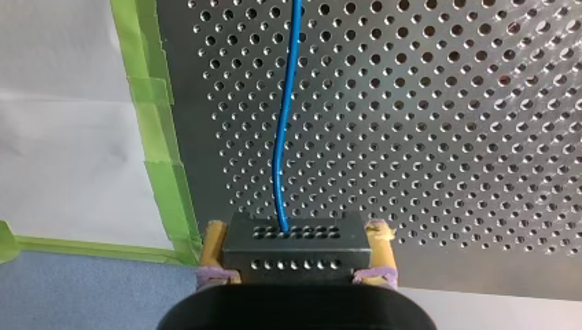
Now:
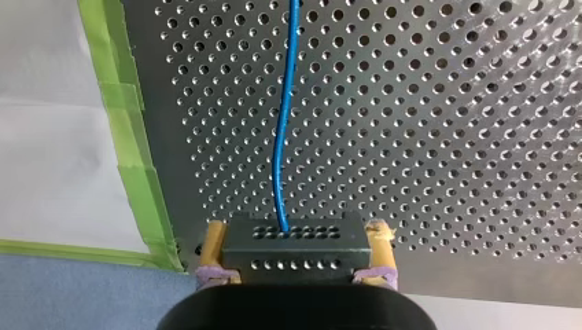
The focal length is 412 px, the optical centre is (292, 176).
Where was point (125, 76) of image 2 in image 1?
[155, 70]
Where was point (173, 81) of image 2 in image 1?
[204, 76]
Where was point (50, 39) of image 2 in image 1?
[79, 33]
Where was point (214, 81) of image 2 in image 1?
[246, 75]
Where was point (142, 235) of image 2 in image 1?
[166, 232]
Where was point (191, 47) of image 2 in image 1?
[224, 40]
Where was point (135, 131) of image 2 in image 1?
[164, 126]
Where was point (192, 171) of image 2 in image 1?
[220, 166]
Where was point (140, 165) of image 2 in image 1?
[167, 160]
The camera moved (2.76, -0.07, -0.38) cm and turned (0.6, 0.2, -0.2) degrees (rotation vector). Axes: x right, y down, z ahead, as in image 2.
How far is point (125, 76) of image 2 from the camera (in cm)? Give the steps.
Match in image 1: (155, 70)
Lens distortion: small
Without the rotation = (155, 70) rotated by (-0.6, -0.2, 0.2) degrees = (154, 74)
Shift in x = 154 - 125 = 29 px
Pixels from centre = 154 - 292 = -138 px
Depth = (focal length * move right - pixels from centre * move ahead) / shift = (412 * 2.76 - (-138) * (-0.38)) / 29 = (1137.12 - 52.44) / 29 = 1084.68 / 29 = 37.4 cm
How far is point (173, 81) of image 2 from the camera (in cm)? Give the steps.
Match in image 1: (204, 76)
Lens distortion: small
Without the rotation = (204, 76) rotated by (-0.6, -0.2, 0.2) degrees = (203, 80)
Shift in x = 203 - 173 = 30 px
Pixels from centre = 203 - 292 = -89 px
Depth = (focal length * move right - pixels from centre * move ahead) / shift = (412 * 2.76 - (-89) * (-0.38)) / 30 = (1137.12 - 33.82) / 30 = 1103.3 / 30 = 36.8 cm
